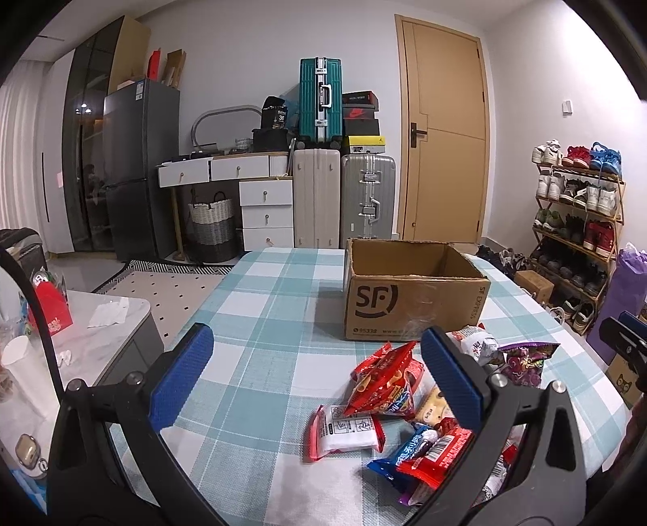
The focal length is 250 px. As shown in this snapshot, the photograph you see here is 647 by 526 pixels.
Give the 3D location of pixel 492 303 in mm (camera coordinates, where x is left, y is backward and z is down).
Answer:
(-412, -470, 115)

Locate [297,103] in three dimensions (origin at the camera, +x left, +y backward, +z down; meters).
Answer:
(0.176, -1.927, -1.342)

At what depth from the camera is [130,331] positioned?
495 mm

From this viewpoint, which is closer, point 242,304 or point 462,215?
point 242,304

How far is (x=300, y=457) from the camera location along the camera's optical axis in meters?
0.20

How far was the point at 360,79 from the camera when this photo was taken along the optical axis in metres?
1.88

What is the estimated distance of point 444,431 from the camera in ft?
0.59

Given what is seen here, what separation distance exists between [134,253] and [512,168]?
384.6cm

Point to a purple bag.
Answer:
(526, 360)

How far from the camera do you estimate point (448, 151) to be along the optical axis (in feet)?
7.01

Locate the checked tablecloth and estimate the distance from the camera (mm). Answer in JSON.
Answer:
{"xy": [263, 324], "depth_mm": 428}

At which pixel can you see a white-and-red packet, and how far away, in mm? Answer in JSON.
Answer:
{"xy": [348, 433], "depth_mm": 202}

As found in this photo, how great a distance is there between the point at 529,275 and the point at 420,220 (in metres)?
1.30

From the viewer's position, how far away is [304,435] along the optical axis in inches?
8.84

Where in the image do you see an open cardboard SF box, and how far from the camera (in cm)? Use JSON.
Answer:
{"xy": [413, 300], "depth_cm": 34.4}

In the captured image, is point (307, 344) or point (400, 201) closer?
point (307, 344)

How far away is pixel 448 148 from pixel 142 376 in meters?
2.73

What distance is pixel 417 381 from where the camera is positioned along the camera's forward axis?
276 millimetres

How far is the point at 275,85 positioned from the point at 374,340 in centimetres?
229.1

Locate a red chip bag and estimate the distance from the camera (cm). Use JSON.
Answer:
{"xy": [384, 376], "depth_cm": 21.5}

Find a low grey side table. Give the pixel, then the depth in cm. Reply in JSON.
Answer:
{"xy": [125, 340], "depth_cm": 46.1}

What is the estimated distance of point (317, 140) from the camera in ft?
5.70

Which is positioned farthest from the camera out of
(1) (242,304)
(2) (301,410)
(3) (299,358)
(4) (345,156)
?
(4) (345,156)
